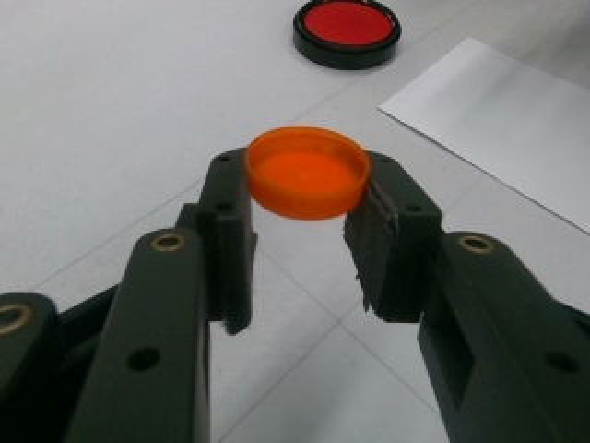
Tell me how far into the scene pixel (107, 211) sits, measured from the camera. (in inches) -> 7.0 in
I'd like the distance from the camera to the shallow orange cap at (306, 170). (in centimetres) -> 10.9 cm
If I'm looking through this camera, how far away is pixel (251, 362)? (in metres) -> 0.144 m
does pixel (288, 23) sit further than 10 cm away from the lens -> yes
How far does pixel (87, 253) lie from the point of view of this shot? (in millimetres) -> 164 mm
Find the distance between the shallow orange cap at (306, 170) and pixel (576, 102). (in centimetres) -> 21.7 cm
